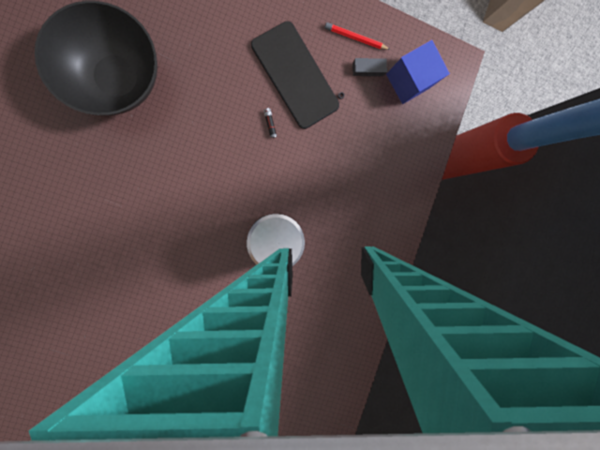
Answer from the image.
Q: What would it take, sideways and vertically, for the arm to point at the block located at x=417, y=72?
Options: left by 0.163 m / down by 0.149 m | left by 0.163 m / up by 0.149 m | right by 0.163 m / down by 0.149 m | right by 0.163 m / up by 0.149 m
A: right by 0.163 m / up by 0.149 m
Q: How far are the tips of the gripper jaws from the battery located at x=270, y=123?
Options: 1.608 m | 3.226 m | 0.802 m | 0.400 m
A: 0.400 m
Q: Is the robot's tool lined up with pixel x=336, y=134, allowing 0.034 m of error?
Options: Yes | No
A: No
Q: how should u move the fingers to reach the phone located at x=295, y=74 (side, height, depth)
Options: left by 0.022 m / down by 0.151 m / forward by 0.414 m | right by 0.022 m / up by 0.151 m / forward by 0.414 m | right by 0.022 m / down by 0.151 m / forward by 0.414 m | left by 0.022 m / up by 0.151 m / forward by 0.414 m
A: left by 0.022 m / up by 0.151 m / forward by 0.414 m
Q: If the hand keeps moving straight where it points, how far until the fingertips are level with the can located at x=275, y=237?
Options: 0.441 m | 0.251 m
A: 0.251 m
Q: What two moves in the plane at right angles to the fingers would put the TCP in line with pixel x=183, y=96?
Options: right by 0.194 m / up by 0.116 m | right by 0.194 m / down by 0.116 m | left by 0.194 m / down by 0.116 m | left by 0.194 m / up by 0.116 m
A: left by 0.194 m / up by 0.116 m
